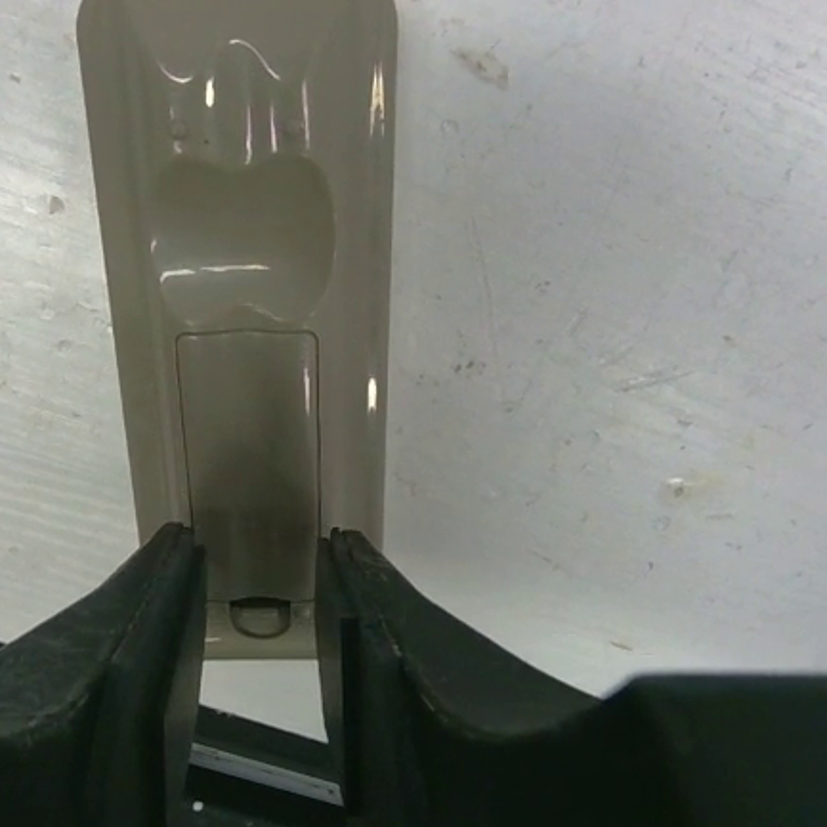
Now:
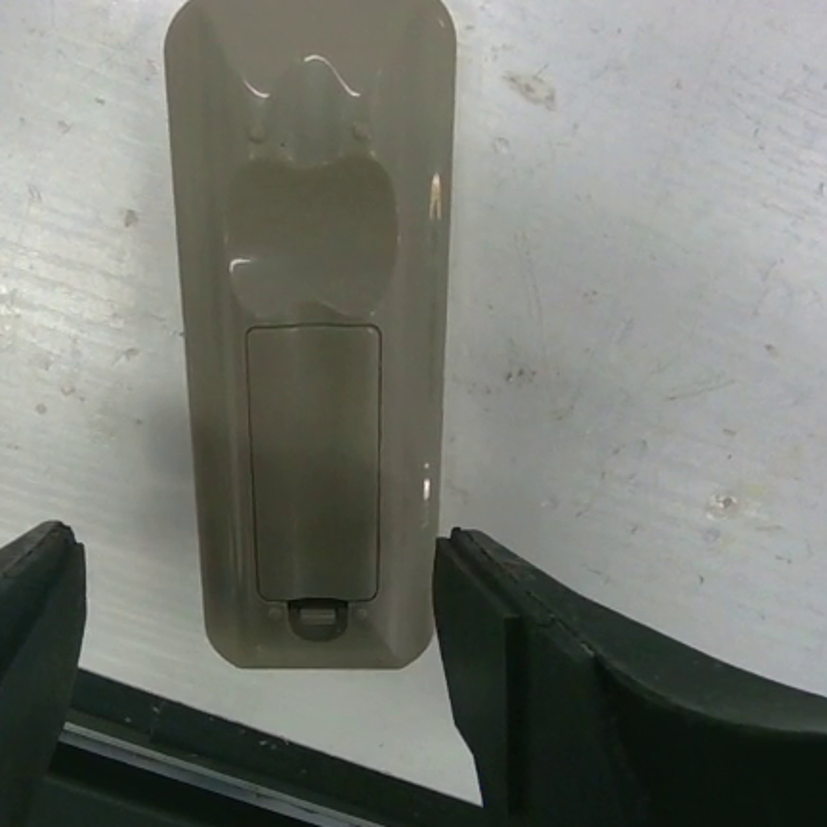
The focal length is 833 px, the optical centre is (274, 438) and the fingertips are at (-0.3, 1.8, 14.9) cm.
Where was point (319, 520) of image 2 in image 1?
[259, 525]
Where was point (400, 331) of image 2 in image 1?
[338, 337]
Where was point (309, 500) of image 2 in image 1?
[248, 505]
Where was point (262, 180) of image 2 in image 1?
[188, 179]
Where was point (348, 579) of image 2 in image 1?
[290, 581]
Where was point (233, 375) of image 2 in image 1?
[165, 380]
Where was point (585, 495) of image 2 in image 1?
[536, 485]
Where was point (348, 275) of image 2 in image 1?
[282, 280]
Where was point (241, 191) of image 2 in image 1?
[166, 189]
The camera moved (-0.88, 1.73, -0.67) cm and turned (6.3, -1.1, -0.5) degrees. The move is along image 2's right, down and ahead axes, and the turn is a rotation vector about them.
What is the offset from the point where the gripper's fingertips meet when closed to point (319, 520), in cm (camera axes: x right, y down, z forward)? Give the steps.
In image 1: (259, 525)
Lens distortion: small
Corrected for the turn = (259, 525) rotated by (-6.3, 1.1, 0.5) degrees = (274, 619)
Parallax in y = 619 - 520 = 99 px
Pixels from centre = 619 - 438 = 181 px
Depth = (focal length * move down - pixels from centre * move ahead) / parallax = (833 * 1.73 - 181 * (-0.67)) / 99 = (1441.09 - (-121.27)) / 99 = 1562.36 / 99 = 15.8 cm
Right of the camera = (x - centre x) * depth / focal length = (319 - 274) * 15.8 / 833 = 0.9 cm
Down from the camera = (y - centre y) * depth / focal length = (520 - 438) * 15.8 / 833 = 1.6 cm
Offset = (right, down, depth) - fingertips = (0.9, 1.6, 15.8) - (-0.3, 1.8, 14.9) = (1.2, -0.2, 0.9) cm
Would closing now pinch that exact spot? maybe
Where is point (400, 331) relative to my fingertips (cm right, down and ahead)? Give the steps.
In image 1: (338, 337)
Lens distortion: small
Corrected for the turn = (338, 337) rotated by (-6.3, 1.1, 0.5) degrees = (354, 430)
Parallax in y = 430 - 331 = 99 px
Pixels from centre = 430 - 438 = -8 px
Depth = (focal length * move down - pixels from centre * move ahead) / parallax = (833 * 1.73 - (-8) * (-0.67)) / 99 = (1441.09 - 5.36) / 99 = 1435.73 / 99 = 14.5 cm
Right of the camera = (x - centre x) * depth / focal length = (400 - 274) * 14.5 / 833 = 2.2 cm
Down from the camera = (y - centre y) * depth / focal length = (331 - 438) * 14.5 / 833 = -1.9 cm
Offset = (right, down, depth) - fingertips = (2.2, -1.9, 14.5) - (-0.3, 1.8, 14.9) = (2.5, -3.7, -0.4) cm
Would closing now pinch that exact spot? no
